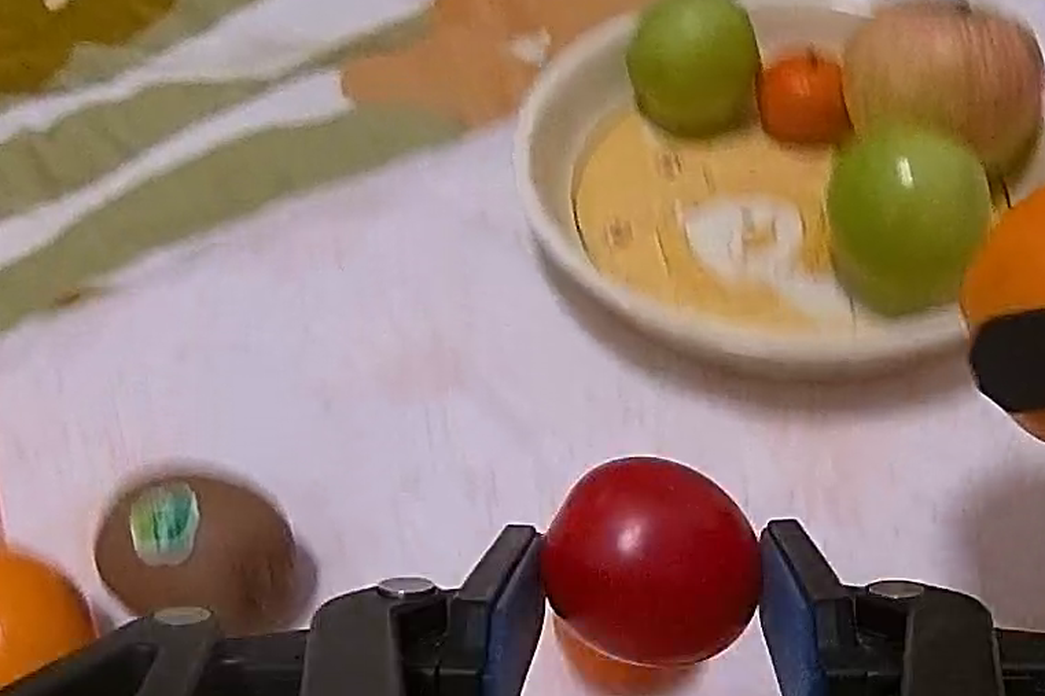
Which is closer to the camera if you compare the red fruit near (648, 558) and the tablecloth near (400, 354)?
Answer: the red fruit
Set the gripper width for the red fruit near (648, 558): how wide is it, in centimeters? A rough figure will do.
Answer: 3 cm
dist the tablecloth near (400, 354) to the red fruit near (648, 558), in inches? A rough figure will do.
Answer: 9 in
